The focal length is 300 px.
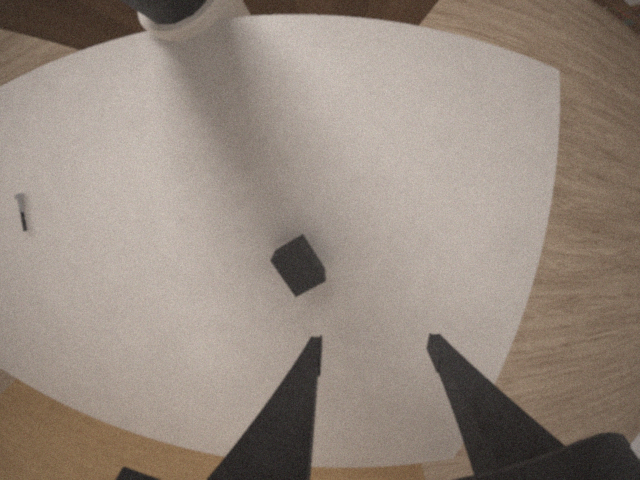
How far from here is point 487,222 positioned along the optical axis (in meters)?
0.254

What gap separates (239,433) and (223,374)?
0.117m

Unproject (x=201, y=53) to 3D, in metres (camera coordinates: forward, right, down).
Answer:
(0.214, -0.105, -0.165)

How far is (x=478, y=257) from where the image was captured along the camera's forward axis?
26.4cm

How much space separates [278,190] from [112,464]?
687 millimetres

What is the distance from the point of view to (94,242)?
26.7 centimetres

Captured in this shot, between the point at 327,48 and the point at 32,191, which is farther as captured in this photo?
the point at 32,191

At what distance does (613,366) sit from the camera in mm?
1209

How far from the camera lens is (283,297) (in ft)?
0.914

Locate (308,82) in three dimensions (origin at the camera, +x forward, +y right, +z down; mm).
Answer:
(223, -9, -130)

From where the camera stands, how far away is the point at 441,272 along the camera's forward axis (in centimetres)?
26.9

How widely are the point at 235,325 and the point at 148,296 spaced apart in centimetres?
10.3

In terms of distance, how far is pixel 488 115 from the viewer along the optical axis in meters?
0.226

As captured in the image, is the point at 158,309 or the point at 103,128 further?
the point at 158,309

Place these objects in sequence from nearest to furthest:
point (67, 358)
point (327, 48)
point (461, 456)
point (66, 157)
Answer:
point (327, 48)
point (66, 157)
point (67, 358)
point (461, 456)

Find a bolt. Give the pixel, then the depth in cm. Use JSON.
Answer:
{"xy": [21, 210], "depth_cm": 24.6}

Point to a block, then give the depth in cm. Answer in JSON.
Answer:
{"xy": [299, 266], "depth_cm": 23.9}

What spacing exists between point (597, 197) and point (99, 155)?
1598mm

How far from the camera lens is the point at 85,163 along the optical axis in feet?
0.793
